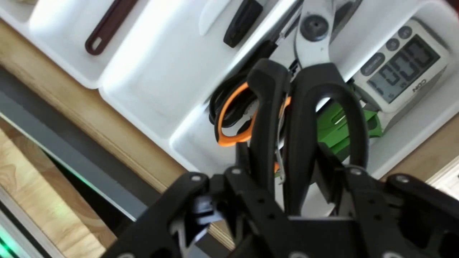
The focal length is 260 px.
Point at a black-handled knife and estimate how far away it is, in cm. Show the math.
Pixel: (244, 23)
Opposite edges: (233, 17), (250, 28)
Span in the image = √((250 − 233)² + (28 − 17)²) = 20 px
Actual span ≈ 2.0 cm
Depth = focal length × actual span / span in the image = 260 × 2.0 / 20 = 26.0 cm
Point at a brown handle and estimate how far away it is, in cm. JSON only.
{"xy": [109, 27], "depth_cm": 29.2}
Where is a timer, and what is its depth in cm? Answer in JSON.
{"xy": [405, 61], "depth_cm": 26.3}
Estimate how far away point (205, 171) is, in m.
0.31
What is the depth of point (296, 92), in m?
0.15
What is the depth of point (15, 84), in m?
0.26
